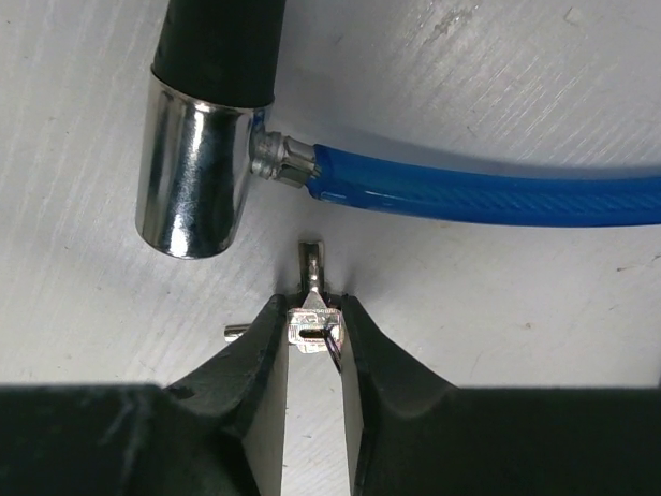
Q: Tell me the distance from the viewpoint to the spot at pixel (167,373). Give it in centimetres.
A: roughly 17.7 cm
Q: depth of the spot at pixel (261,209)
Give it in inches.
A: roughly 5.0 in
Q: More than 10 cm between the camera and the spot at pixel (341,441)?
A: yes
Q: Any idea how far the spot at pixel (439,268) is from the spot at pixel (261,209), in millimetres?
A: roughly 56 mm
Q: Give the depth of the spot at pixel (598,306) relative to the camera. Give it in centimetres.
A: roughly 15.0 cm
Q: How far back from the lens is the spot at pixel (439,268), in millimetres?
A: roughly 141 mm
